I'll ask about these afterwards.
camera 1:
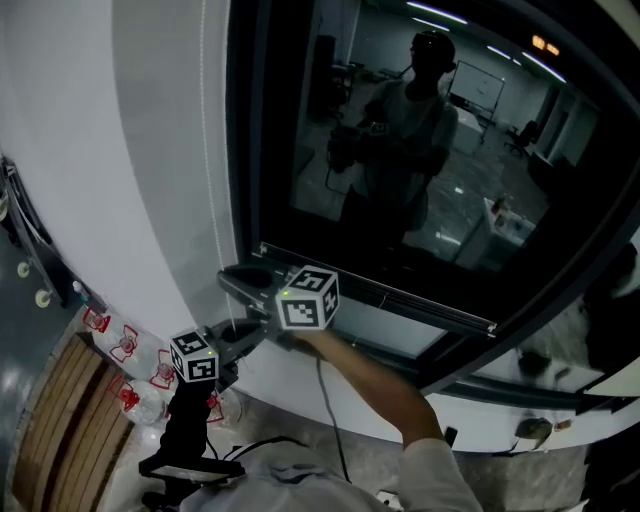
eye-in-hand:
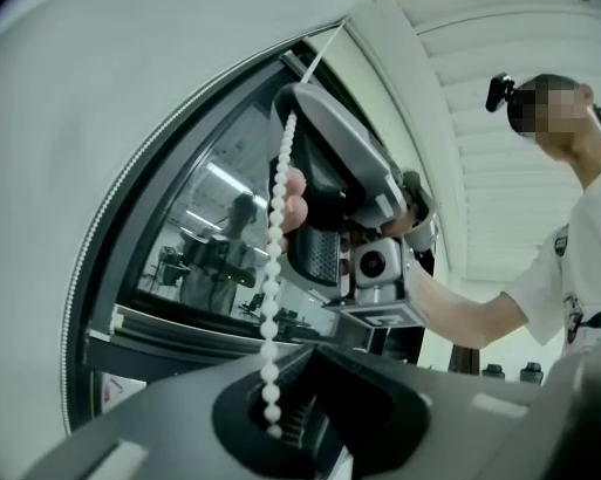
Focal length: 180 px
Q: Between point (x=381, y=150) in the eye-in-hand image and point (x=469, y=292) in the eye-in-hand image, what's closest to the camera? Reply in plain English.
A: The closer one is point (x=381, y=150) in the eye-in-hand image.
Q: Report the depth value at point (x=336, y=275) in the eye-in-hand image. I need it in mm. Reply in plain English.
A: About 122 millimeters.
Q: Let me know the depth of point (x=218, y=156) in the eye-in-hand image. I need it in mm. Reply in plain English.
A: Roughly 319 millimeters.
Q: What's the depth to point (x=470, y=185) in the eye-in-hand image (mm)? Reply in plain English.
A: Point (x=470, y=185) in the eye-in-hand image sits about 1290 millimeters away.
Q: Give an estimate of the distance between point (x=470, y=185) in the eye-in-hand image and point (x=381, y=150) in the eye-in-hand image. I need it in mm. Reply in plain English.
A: Roughly 2063 millimeters.
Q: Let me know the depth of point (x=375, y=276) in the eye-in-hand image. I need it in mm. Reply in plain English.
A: It's about 108 millimeters away.
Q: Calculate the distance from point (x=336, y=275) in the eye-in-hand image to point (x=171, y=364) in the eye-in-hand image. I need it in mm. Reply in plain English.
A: Roughly 309 millimeters.
